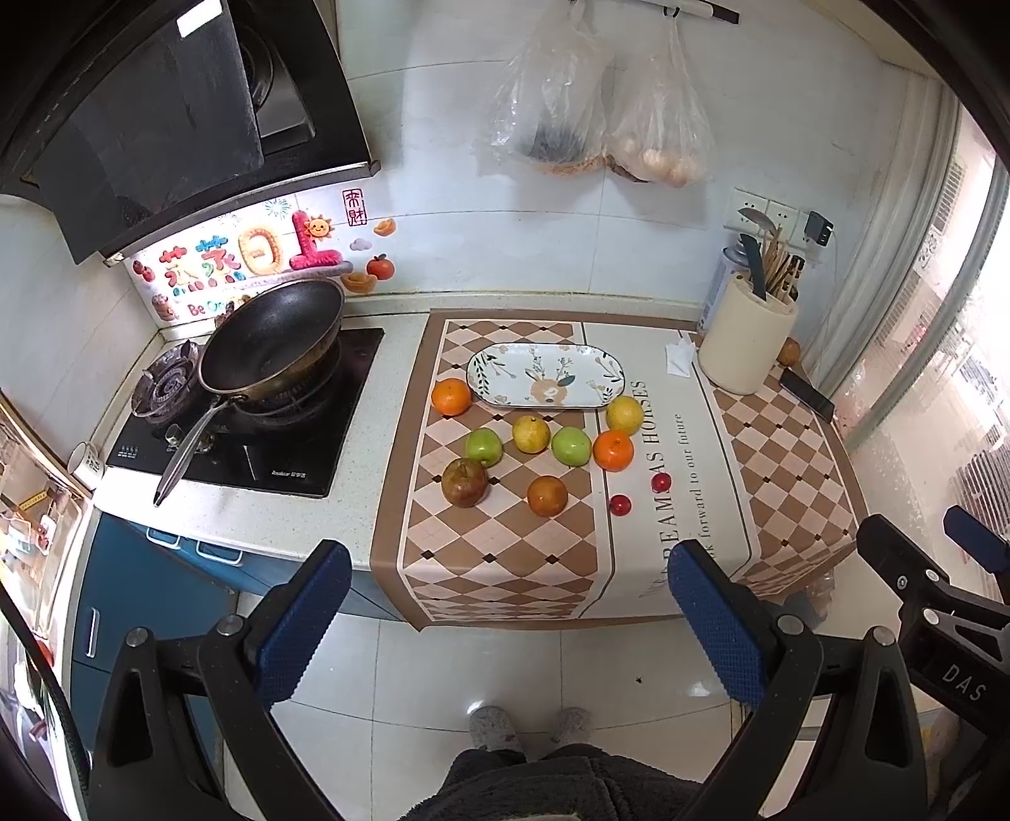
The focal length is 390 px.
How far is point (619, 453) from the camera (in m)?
0.553
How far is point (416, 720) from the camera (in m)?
0.921
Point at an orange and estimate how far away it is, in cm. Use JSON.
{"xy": [611, 448], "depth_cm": 55.3}
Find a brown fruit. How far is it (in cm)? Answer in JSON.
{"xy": [464, 480], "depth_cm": 50.5}
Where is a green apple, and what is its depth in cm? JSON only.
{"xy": [481, 443], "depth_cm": 55.9}
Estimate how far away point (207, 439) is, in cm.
57.7
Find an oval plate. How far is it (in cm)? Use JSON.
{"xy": [517, 374], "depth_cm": 68.9}
